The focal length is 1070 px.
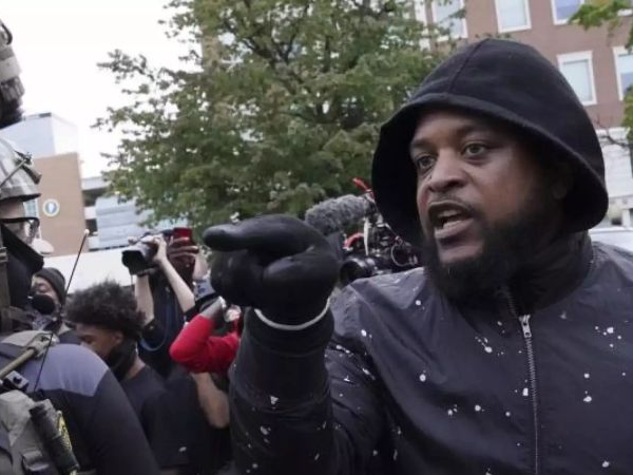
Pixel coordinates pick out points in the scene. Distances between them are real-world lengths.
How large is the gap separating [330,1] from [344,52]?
38.8 inches

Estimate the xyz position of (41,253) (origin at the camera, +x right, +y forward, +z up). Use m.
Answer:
(-0.84, 3.28, -0.05)

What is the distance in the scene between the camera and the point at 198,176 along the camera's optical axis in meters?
18.9

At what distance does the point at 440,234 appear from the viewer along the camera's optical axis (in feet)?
7.72

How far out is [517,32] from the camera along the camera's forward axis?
33.6 metres

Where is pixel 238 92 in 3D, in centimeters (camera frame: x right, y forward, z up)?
(-136, 1881, 255)

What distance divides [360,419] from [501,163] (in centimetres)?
64

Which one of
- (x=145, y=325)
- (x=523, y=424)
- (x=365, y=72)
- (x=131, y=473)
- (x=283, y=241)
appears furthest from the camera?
(x=365, y=72)

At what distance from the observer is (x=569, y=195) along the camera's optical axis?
2.56 meters

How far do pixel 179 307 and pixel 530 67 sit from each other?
3464mm

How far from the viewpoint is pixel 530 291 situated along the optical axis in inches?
93.5

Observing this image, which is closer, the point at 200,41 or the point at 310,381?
the point at 310,381

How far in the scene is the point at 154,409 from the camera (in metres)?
4.82

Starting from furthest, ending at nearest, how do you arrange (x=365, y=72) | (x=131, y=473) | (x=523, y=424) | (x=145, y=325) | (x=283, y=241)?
(x=365, y=72)
(x=145, y=325)
(x=131, y=473)
(x=523, y=424)
(x=283, y=241)

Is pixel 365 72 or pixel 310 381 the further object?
pixel 365 72

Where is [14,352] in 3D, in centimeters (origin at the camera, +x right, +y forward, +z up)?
(-78, 277, -30)

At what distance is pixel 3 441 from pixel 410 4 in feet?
64.1

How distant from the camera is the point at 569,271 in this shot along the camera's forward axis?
241cm

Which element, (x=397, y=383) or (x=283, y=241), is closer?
(x=283, y=241)

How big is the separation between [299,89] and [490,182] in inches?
667

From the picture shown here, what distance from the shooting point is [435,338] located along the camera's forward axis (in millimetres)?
2384

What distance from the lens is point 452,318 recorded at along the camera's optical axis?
2.41 metres

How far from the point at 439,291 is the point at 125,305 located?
296cm
